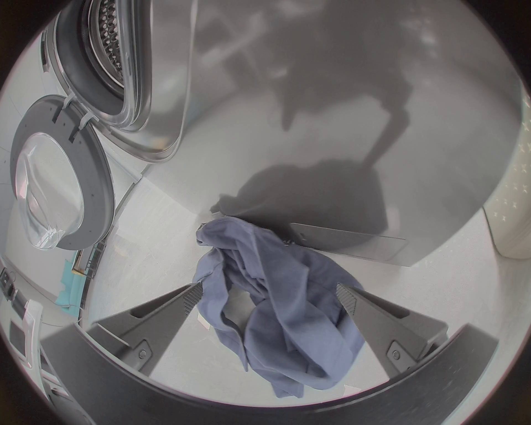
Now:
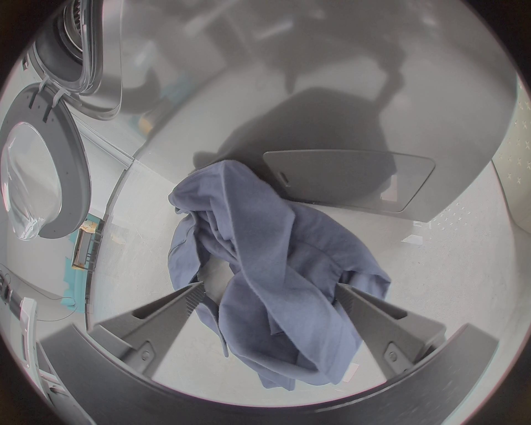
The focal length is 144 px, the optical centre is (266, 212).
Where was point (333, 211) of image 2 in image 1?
[336, 256]
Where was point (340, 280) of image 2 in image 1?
[341, 310]
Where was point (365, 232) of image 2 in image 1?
[361, 273]
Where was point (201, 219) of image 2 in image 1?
[227, 256]
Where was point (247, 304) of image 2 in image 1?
[268, 328]
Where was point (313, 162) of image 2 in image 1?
[326, 233]
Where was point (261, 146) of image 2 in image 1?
[290, 218]
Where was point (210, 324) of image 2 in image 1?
[229, 344]
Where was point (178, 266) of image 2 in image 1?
[206, 295]
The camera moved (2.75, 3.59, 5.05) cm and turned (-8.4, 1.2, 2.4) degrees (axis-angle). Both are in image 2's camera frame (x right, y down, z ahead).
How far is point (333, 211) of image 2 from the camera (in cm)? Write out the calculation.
Same point in image 1: (336, 256)
Lens distortion: too large to triangulate
Depth ≈ 18.6 cm
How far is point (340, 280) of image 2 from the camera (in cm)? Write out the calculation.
Same point in image 1: (341, 310)
Lens distortion: too large to triangulate
Depth ≈ 13.3 cm
